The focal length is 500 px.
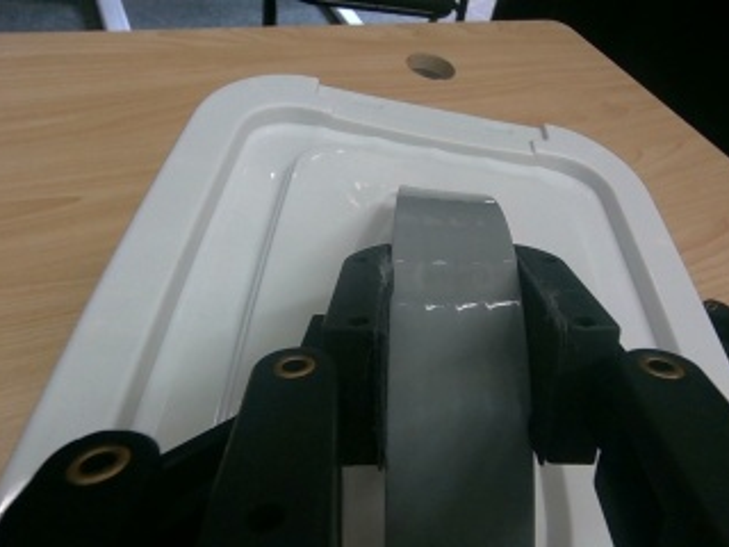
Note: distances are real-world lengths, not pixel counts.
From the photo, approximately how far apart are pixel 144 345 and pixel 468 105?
41.2cm

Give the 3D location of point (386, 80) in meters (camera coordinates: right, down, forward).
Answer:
(0.021, -0.177, 0.454)

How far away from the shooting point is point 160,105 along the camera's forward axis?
1.250ft

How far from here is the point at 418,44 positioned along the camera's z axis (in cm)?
50.8

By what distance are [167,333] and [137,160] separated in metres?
0.271

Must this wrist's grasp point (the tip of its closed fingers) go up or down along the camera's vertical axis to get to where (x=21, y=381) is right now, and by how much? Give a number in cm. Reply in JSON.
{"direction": "down", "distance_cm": 4.2}

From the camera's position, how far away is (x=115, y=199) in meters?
0.316

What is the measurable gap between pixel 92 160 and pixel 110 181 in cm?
2.4

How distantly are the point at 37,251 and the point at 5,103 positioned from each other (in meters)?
0.143

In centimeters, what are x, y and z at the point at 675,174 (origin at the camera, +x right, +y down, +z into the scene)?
(28.8, -9.2, 43.4)

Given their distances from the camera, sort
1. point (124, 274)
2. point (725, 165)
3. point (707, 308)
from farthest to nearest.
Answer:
1. point (725, 165)
2. point (707, 308)
3. point (124, 274)

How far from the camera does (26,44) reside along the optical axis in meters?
0.401

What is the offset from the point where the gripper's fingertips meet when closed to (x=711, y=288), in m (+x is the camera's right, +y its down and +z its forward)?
(0.240, 0.003, 0.235)

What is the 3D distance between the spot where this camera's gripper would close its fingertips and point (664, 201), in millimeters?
385

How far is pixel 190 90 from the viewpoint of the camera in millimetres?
399

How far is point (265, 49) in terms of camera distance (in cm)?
45.6

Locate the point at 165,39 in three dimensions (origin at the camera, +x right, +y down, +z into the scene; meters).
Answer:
(-0.171, -0.202, 0.439)

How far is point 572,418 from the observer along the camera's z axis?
0.247 ft

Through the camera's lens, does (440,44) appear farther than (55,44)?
Yes

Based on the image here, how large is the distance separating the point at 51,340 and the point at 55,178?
0.390ft

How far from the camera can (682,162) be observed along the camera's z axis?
17.66 inches

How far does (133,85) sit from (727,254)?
1.596 ft

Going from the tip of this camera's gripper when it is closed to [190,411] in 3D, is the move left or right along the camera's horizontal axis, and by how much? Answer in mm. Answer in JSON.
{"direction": "left", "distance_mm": 53}

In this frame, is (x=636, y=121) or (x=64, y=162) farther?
(x=636, y=121)

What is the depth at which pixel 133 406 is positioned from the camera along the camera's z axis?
9.9 cm

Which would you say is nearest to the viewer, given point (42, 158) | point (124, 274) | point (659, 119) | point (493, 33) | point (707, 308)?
point (124, 274)

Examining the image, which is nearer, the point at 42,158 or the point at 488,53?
the point at 42,158
